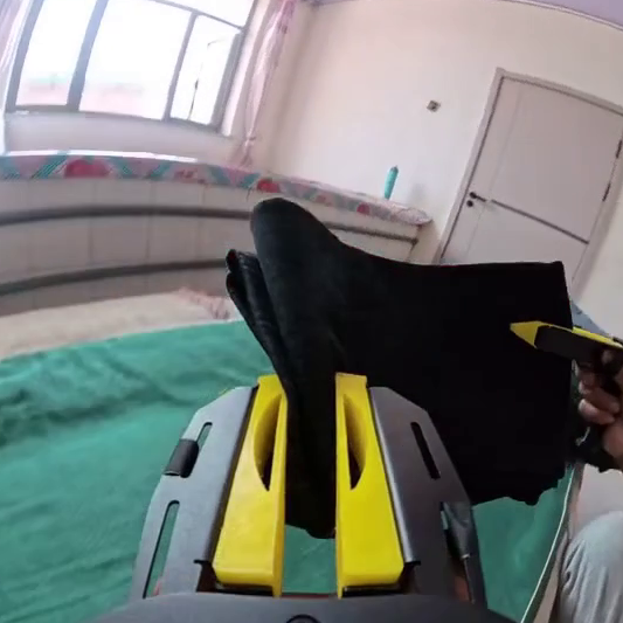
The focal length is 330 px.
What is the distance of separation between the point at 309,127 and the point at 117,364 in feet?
14.000

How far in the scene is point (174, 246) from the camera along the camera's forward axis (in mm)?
1628

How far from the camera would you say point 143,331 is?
0.793 metres

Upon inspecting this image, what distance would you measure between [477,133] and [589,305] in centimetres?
197.0

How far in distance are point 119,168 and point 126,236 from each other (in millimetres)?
320

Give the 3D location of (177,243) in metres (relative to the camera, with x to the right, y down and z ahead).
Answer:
(-0.689, -0.370, 1.633)

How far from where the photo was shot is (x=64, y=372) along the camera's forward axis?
54.6 cm

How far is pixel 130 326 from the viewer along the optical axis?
80.2 cm

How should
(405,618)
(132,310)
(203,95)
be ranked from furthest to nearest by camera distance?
(203,95) > (132,310) > (405,618)

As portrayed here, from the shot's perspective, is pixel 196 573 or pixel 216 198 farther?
pixel 216 198

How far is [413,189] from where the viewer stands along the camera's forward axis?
3393mm

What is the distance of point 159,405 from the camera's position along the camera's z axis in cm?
56.7

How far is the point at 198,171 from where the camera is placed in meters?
1.553

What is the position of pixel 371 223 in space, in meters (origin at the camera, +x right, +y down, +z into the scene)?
(0.498, -0.754, 2.761)

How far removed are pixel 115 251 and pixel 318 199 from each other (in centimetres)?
134.6

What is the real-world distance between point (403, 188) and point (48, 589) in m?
3.872

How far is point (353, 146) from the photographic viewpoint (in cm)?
373.5

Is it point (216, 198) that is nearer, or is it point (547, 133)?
point (216, 198)

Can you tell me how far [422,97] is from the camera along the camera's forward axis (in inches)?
125.26

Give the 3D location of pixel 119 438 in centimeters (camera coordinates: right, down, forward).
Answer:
(-32.5, 19.9, 46.6)

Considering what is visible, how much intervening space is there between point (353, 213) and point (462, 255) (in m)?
1.321

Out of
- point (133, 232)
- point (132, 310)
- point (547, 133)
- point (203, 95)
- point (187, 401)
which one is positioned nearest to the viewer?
point (187, 401)
